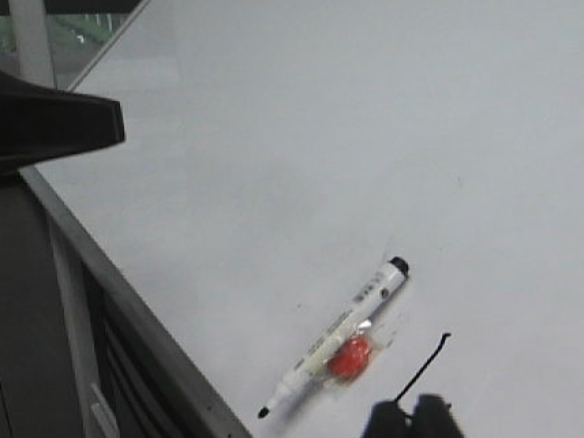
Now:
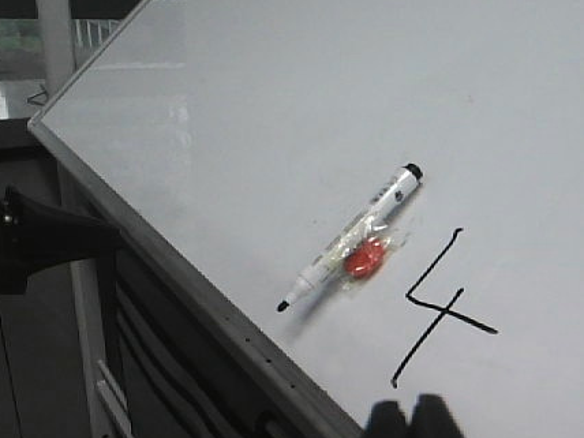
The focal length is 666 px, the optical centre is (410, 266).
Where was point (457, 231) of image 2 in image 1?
[445, 336]
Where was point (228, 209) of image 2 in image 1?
[212, 279]
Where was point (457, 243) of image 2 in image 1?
[445, 350]
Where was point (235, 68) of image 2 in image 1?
[220, 116]
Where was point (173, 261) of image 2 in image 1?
[157, 334]
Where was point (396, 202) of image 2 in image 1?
[381, 300]
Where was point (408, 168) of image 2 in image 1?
[394, 263]
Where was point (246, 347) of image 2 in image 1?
out of view
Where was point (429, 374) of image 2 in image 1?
out of view
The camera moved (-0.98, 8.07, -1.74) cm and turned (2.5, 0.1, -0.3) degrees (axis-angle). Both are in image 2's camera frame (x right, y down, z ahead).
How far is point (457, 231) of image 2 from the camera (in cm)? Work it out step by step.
Same point in image 1: (445, 336)
Lens distortion: small
With the camera's turn undone = (445, 336) rotated by (-2.5, -0.1, 0.3) degrees = (444, 366)
Shift in y = 366 - 231 = 135 px
Pixels from centre = 366 - 266 = 100 px
Depth = (focal length * move down - pixels from centre * move ahead) / shift = (666 * 8.07 - 100 * (-1.74)) / 135 = (5374.62 - (-174)) / 135 = 5548.62 / 135 = 41.1 cm
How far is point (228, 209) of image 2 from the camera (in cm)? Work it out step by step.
Same point in image 1: (212, 279)
Lens distortion: small
With the camera's turn undone = (212, 279) rotated by (-2.5, -0.1, 0.3) degrees = (210, 307)
Shift in y = 307 - 209 = 98 px
Pixels from centre = 307 - 266 = 41 px
Depth = (focal length * move down - pixels from centre * move ahead) / shift = (666 * 8.07 - 41 * (-1.74)) / 98 = (5374.62 - (-71.34)) / 98 = 5445.96 / 98 = 55.6 cm
